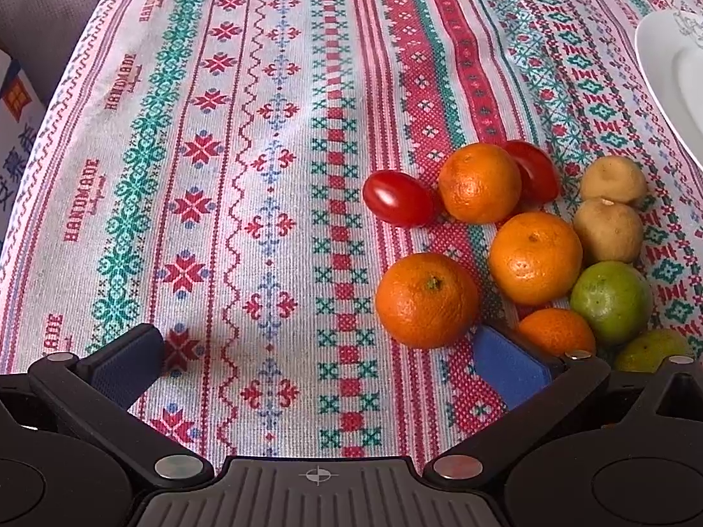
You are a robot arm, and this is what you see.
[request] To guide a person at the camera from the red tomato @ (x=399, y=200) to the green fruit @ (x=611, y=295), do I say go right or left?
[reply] right
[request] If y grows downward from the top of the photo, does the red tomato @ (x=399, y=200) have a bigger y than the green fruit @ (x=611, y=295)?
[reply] no
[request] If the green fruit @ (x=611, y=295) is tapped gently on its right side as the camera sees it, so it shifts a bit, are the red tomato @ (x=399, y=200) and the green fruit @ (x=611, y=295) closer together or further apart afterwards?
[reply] closer together
